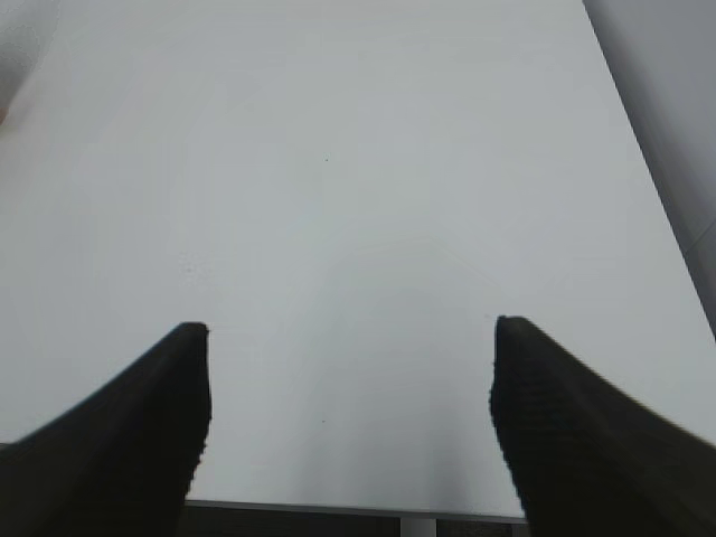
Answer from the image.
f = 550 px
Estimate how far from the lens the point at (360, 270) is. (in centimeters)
39.5 cm
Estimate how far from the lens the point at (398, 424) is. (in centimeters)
33.0 cm
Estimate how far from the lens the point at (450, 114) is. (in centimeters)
50.6 cm
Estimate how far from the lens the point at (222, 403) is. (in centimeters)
33.1 cm
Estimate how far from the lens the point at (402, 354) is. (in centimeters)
35.8 cm
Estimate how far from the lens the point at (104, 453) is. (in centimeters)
7.3 cm
